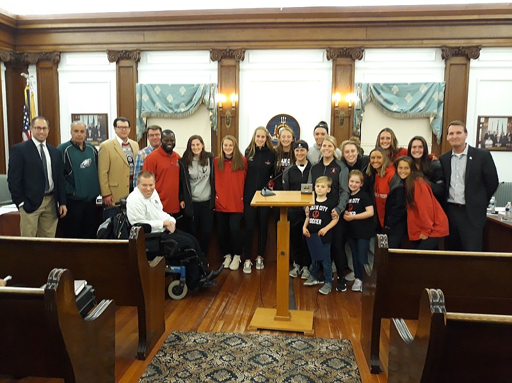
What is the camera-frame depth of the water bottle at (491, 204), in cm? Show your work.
Edge pixels: (492, 196), (492, 214)
True span across the line of sight: about 21.9 cm
Span in the image = 214 - 196 = 18 px
Focal length: about 390 px
Distance from the camera = focal length * true span / span in the image = 390 * 21.9 / 18 = 474.5 cm
